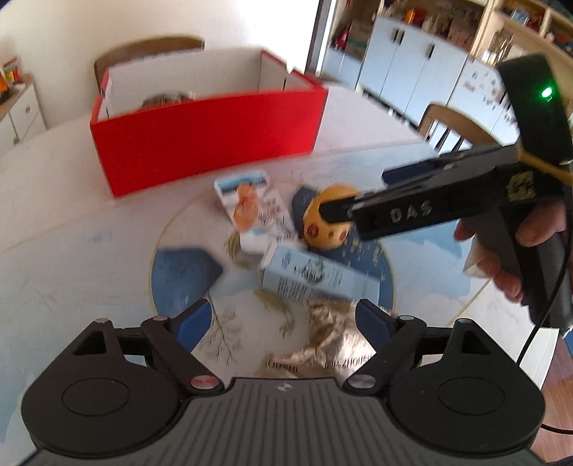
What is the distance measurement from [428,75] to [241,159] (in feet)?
7.04

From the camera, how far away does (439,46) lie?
55.34 inches

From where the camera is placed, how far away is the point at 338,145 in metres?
0.42

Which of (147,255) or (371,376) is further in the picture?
(147,255)

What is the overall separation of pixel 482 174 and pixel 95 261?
0.33 metres

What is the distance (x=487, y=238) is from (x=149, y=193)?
0.34 m

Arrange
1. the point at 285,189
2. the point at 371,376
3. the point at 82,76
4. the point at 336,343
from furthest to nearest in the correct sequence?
the point at 82,76 → the point at 285,189 → the point at 336,343 → the point at 371,376

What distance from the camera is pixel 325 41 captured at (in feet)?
7.95

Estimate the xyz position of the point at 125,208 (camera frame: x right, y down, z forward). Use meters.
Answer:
(-0.187, -0.034, 0.277)

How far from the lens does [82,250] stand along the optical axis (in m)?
0.23

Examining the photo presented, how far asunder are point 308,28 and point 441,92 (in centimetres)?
126.2

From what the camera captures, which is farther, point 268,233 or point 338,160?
point 338,160

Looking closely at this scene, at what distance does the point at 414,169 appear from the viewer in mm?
214

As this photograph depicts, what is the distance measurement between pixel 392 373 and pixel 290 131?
32.2 cm

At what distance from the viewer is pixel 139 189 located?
290mm

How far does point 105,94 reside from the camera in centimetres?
25.9

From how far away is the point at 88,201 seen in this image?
27.5 centimetres

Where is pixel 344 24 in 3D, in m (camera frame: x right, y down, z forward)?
(0.655, -2.287, 2.150)

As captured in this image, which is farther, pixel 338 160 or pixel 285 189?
pixel 338 160

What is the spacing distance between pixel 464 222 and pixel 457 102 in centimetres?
206.8

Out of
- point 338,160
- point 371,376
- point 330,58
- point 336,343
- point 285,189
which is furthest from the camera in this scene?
point 330,58

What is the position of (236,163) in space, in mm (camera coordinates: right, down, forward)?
(-60, -96, 336)

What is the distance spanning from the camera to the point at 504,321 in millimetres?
253
